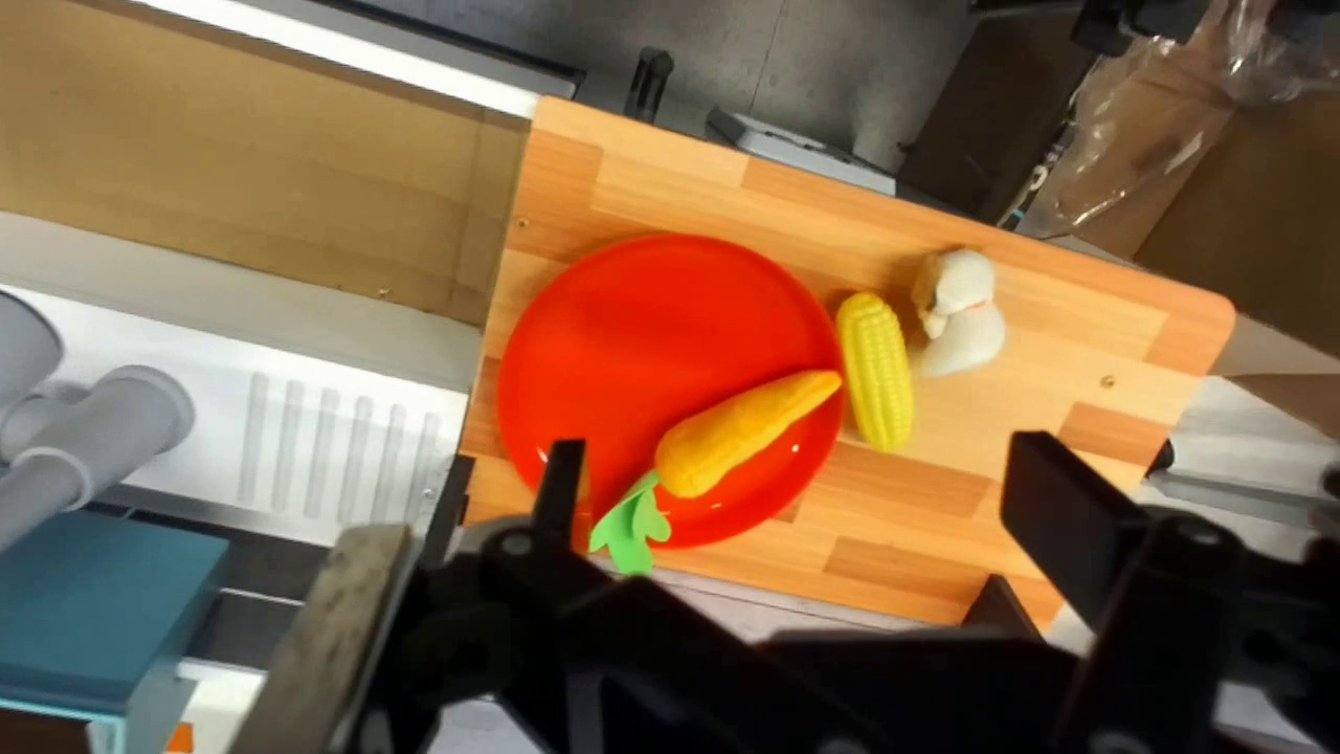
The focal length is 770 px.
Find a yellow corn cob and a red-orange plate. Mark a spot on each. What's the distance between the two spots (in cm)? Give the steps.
Yellow corn cob: at (867, 323), depth ≈ 40.2 cm
Red-orange plate: at (672, 320), depth ≈ 41.9 cm
Difference in the image plane ≈ 10.2 cm
Depth difference = 41.9 − 40.2 = 1.7 cm
Distance = √(difference in the image plane² + depth difference²) = √(10.2² + 1.7²) = 10.3 cm
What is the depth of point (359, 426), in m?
0.452
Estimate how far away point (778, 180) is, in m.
0.401
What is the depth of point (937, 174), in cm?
87.6
